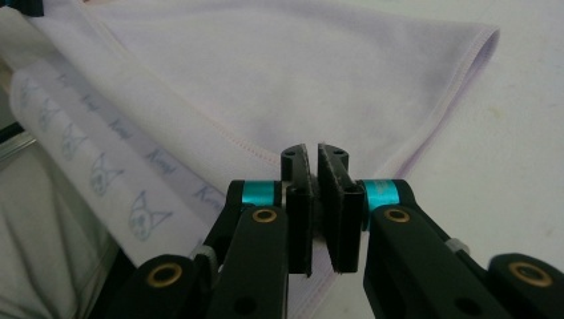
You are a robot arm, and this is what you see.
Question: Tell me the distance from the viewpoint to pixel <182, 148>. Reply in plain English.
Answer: The camera sees pixel <182, 148> at a depth of 16.4 centimetres.

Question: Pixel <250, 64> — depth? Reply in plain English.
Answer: The camera sees pixel <250, 64> at a depth of 23.9 centimetres.

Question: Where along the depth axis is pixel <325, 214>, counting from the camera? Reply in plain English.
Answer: The z-distance from the camera to pixel <325, 214> is 8.9 centimetres.

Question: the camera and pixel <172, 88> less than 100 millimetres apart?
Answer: no

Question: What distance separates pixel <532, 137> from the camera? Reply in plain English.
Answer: The distance from the camera to pixel <532, 137> is 17.3 centimetres.

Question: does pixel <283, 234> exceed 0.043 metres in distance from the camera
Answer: yes

